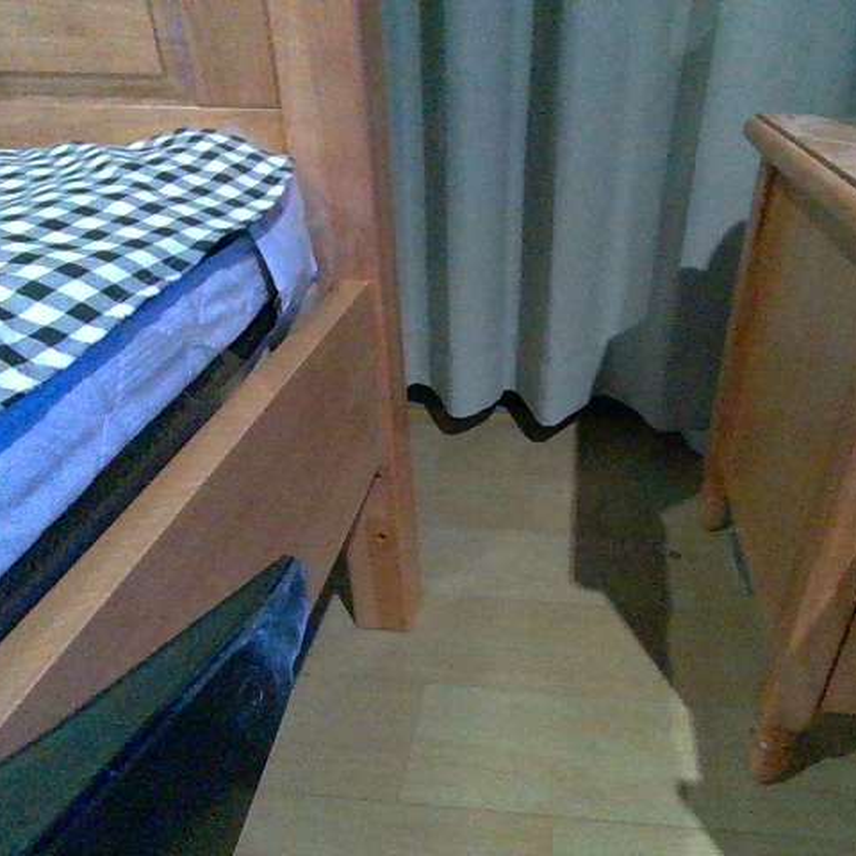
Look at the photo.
the checked bedsheet at (81, 213) side-to-side offset from the jaws: 0.224 metres left.
the nightstand at (844, 359) sideways correction: 0.198 metres right.
viewer distance to the nightstand at (844, 359): 0.455 metres.
forward fingertip travel left to the checked bedsheet at (81, 213): 0.275 metres.
